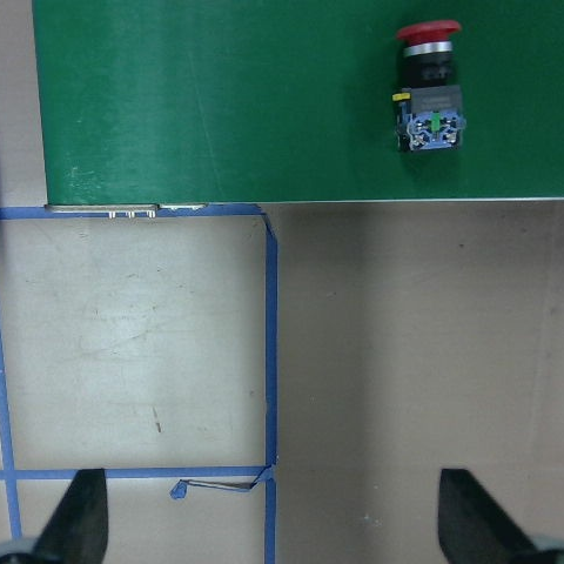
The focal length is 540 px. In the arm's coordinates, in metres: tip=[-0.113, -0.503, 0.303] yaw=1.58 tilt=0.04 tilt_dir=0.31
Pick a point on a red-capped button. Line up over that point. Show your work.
Red-capped button: at (437, 29)
Spot straight below the gripper: (247, 294)
Offset right in the image ≈ 0.119 m
Offset up in the image ≈ 0.183 m
Image right, in the arm's axes = (cos(yaw), sin(yaw)) = (cos(1.58), sin(1.58)) = (-0.009, 1.000)
Image up, in the arm's axes = (-sin(yaw), cos(yaw)) = (-1.000, -0.009)
Move = offset right × image right + offset up × image up = 0.119 × (-0.009, 1.000) + 0.183 × (-1.000, -0.009) = (-0.184, 0.117) m
Goal = tip + move = (-0.113, -0.503) + (-0.184, 0.117) = (-0.297, -0.386) m
Length of the move = √((-0.184)² + 0.117²) = 0.218 m
Lined up before the move (within 0.02 m)? 0.218 ≥ 0.02, so no
